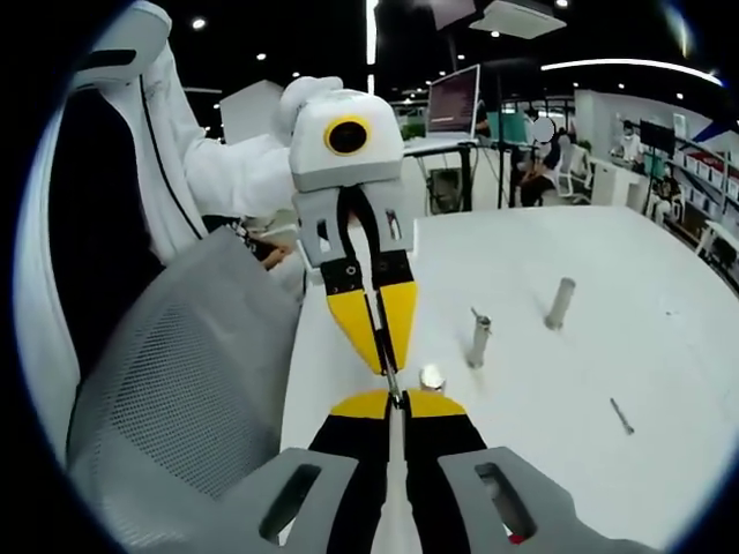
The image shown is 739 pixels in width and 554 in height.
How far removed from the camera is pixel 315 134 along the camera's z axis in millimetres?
119

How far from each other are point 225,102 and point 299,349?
16.486ft

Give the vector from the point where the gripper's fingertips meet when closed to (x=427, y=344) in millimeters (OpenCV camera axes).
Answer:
(43, 9, 139)

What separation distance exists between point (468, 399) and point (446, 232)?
14.42 inches

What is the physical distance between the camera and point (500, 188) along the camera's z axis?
5.516 ft

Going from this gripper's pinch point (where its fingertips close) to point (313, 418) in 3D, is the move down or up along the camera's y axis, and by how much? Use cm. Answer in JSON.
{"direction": "down", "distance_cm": 7.0}

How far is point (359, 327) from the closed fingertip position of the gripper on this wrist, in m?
0.042

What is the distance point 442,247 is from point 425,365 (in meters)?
0.259

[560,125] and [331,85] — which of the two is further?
[560,125]

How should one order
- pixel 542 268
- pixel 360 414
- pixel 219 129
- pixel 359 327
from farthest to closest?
pixel 219 129
pixel 542 268
pixel 359 327
pixel 360 414

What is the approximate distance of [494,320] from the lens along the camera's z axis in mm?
278

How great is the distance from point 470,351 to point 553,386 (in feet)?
0.334

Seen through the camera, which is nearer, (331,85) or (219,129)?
(331,85)

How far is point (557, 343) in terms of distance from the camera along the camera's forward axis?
0.748 ft

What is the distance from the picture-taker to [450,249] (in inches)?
17.05

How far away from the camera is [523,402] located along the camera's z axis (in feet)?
0.603

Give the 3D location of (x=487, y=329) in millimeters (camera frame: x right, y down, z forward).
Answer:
(88, 41, 194)

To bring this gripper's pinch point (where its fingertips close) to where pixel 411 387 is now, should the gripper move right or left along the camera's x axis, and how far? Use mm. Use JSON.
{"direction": "right", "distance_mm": 21}

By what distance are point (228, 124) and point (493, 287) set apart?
4.994 metres

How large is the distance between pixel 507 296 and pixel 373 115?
28.6 centimetres

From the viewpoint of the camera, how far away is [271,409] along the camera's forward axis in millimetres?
222

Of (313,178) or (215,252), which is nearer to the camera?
(313,178)

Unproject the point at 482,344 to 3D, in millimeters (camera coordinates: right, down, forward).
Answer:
(88, 57, 206)

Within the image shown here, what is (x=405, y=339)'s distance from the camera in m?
0.125

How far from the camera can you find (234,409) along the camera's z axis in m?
0.181

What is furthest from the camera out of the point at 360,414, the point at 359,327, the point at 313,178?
the point at 313,178

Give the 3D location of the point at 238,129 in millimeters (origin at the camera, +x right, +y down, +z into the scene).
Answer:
(-2672, -2761, 3206)
